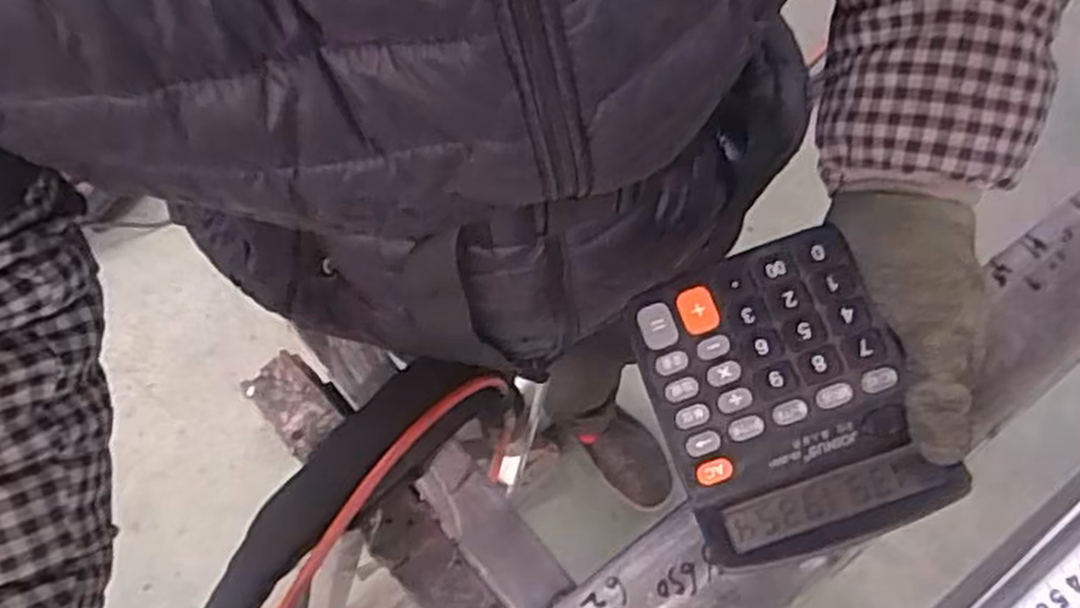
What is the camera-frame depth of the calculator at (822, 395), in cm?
40.6
